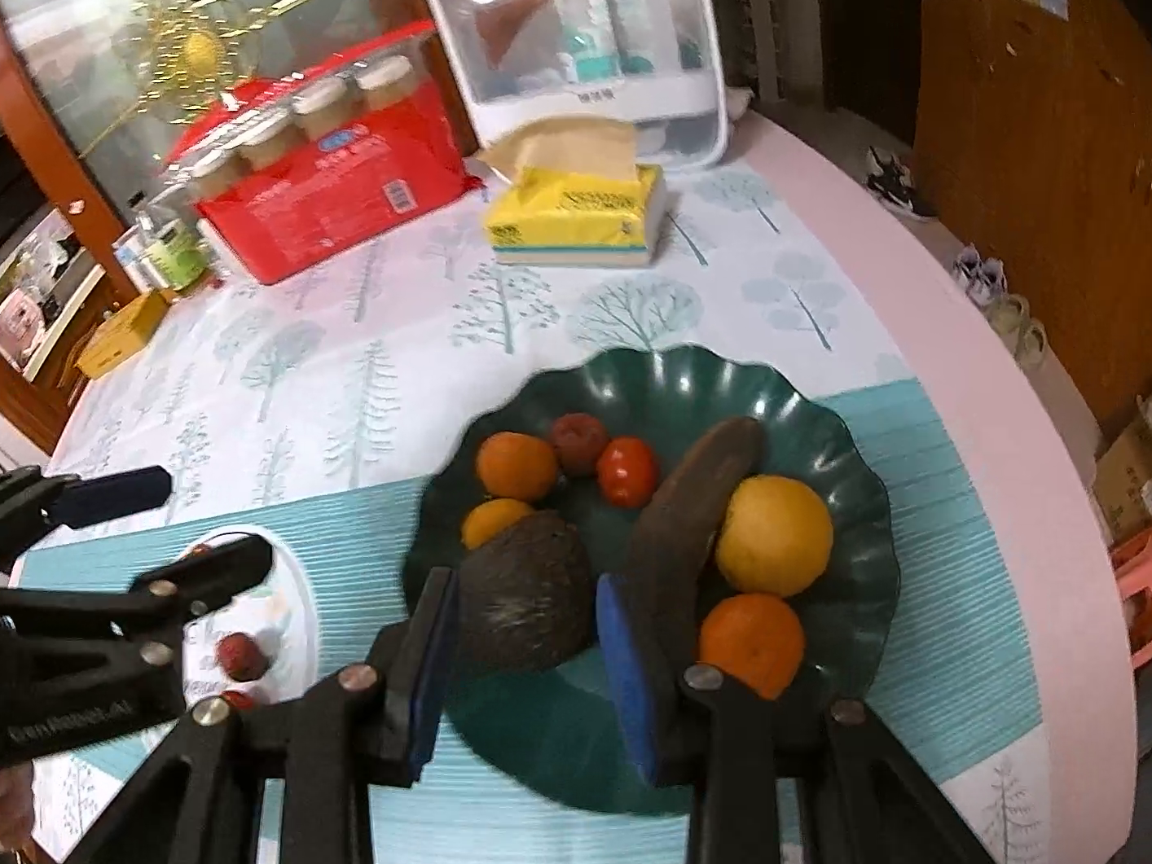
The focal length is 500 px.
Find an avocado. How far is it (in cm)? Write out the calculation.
Position in the image: (527, 585)
Edges: (525, 517), (527, 669)
Size in the image = sqrt((527 - 525)**2 + (669 - 517)**2) = 152 px
Physical size ~ 6.4 cm
Depth = focal length * physical size / size in the image = 500 * 6.4 / 152 = 21.1 cm
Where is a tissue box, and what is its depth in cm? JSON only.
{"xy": [559, 217], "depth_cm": 35.2}
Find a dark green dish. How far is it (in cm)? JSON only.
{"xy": [546, 728], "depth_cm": 19.6}
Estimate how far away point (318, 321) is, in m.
0.447
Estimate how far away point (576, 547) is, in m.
0.203
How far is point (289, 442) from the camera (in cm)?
36.1
